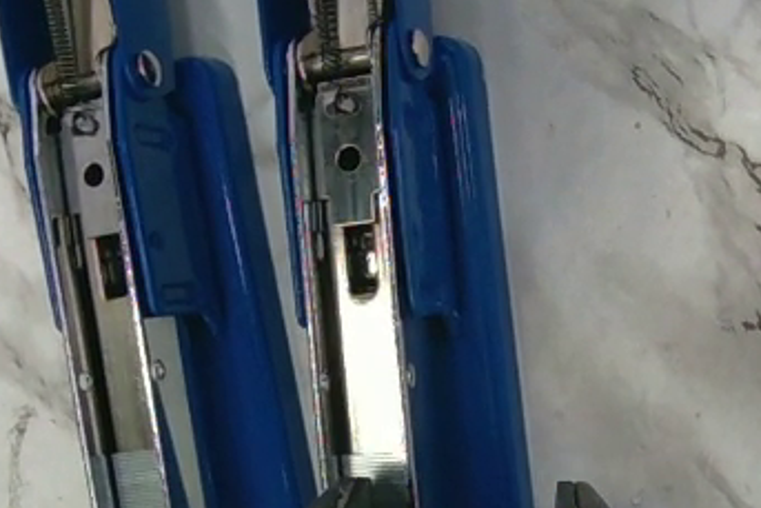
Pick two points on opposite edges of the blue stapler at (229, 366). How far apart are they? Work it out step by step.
Actual size: about 7.5 cm
Opposite edges: (77, 394), (509, 315)
Size in pixels = sqrt((509 - 77)^2 + (394 - 315)^2) = 439 px
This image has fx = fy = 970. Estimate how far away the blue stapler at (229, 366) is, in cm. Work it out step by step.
Distance = focal length * actual size / size in pixels = 970 * 7.5 / 439 = 16.6 cm
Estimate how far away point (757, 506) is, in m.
0.17
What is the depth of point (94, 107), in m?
0.16
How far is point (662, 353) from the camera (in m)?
0.17
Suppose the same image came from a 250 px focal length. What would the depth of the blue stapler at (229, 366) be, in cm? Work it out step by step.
Distance = focal length * actual size / size in pixels = 250 * 7.5 / 439 = 4.3 cm
